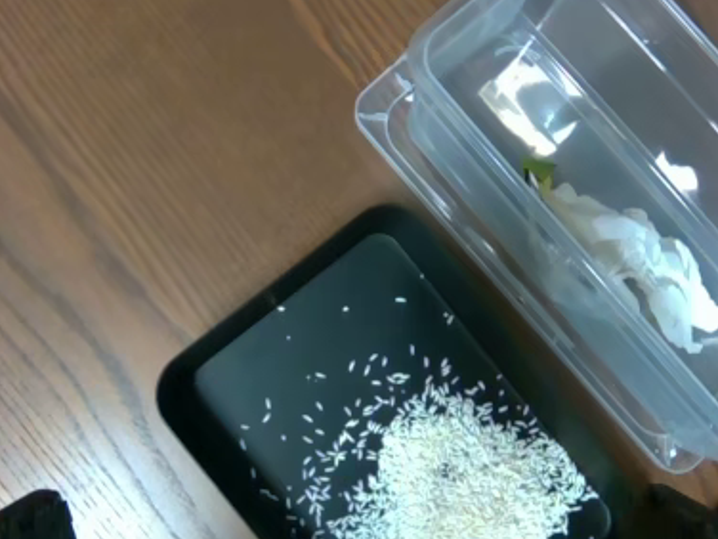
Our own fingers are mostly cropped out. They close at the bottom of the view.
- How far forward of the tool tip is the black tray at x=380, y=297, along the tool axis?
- Around 11.4 inches forward.
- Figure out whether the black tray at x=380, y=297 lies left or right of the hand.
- Should be right.
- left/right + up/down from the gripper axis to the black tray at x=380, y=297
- Move the gripper 0.9 inches right and 4.0 inches down.
